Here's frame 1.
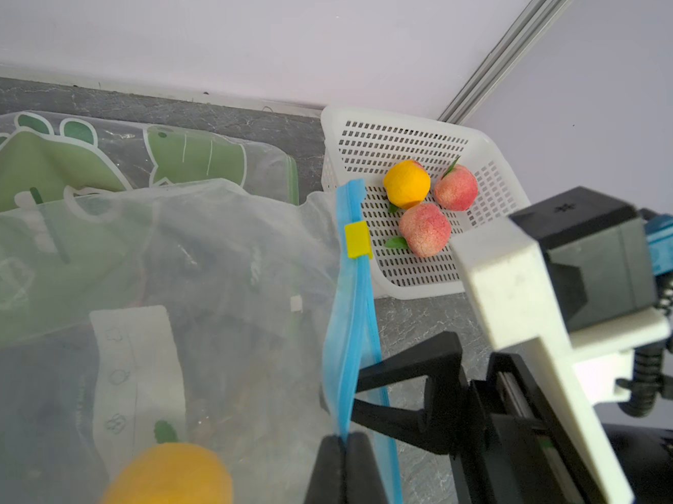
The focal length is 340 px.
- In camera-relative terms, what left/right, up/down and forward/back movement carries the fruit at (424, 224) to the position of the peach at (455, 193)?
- Right 7.3 centimetres / up 5.7 centimetres / forward 8.6 centimetres
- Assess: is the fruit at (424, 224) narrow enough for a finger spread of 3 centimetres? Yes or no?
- No
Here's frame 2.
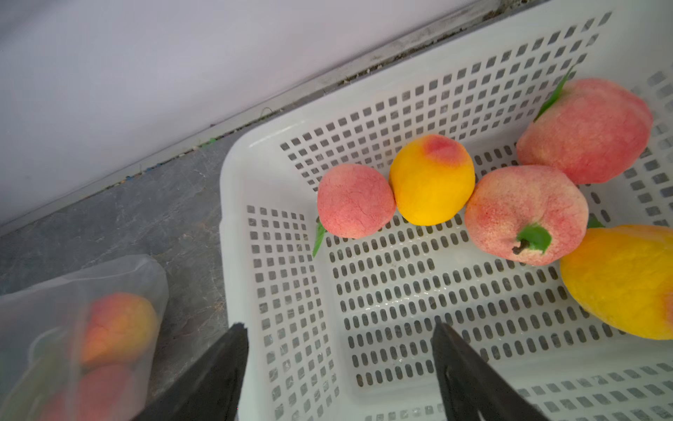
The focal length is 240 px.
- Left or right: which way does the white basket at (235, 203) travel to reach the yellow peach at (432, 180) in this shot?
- Right
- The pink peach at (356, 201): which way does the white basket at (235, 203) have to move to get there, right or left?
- Right
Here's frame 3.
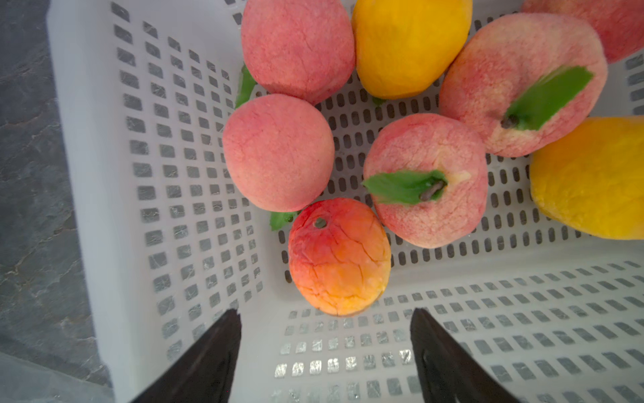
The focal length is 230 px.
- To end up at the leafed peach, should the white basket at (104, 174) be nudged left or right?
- Right
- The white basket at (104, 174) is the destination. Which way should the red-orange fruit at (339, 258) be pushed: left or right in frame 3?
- Left
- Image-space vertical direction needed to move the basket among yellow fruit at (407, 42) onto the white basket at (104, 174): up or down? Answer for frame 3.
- Down
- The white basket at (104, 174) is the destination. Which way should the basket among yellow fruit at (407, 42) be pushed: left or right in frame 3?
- Left
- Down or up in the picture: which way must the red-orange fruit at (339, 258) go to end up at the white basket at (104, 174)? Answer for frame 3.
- Up
